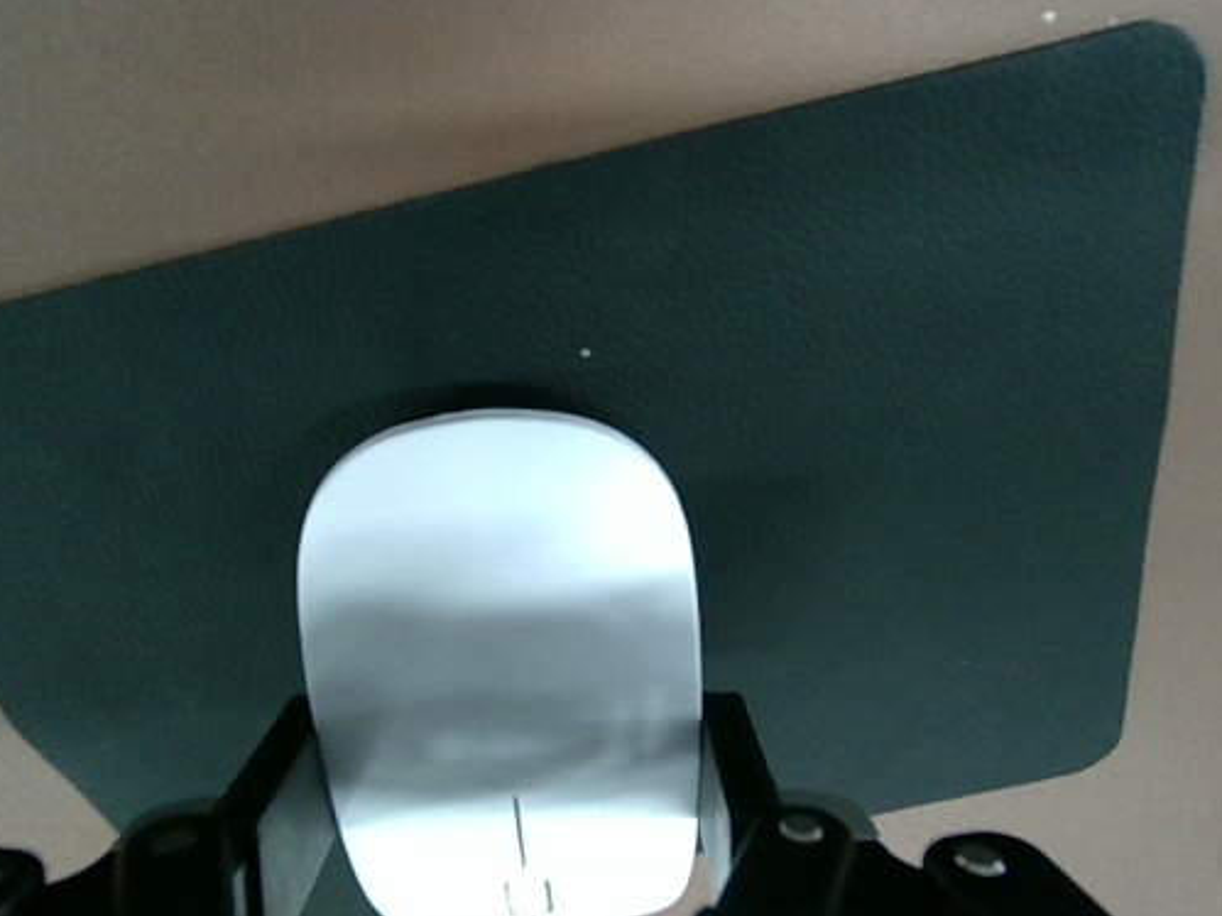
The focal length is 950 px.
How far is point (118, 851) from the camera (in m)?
0.113
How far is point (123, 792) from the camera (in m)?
0.186
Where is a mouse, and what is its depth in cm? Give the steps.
Position in the image: (503, 618)
Edge pixels: (306, 685), (699, 657)
Span in pixels = sqrt((699 - 306)^2 + (685 - 657)^2) = 394 px
Real span: about 6.1 cm
Depth = focal length * real span / span in pixels = 950 * 6.1 / 394 = 14.7 cm
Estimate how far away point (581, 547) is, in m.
0.141
